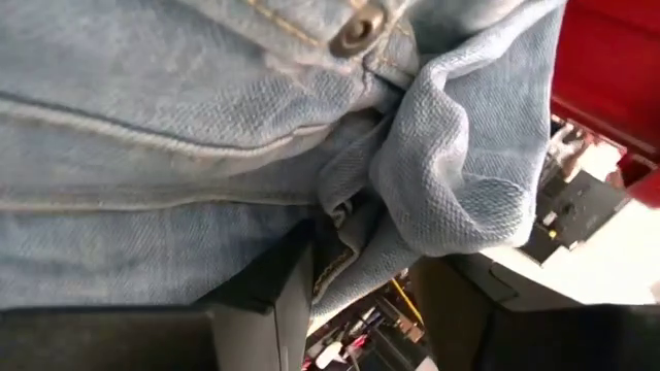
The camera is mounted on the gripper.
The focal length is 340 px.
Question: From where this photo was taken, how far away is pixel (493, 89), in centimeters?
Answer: 9 cm.

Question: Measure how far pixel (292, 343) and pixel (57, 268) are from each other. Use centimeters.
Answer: 6 cm.

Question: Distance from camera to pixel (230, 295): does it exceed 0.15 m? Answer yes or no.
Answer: No.

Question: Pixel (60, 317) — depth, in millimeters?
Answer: 35 mm.

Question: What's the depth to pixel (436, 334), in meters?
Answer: 0.09 m.

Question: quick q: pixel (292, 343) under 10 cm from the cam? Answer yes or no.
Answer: Yes.

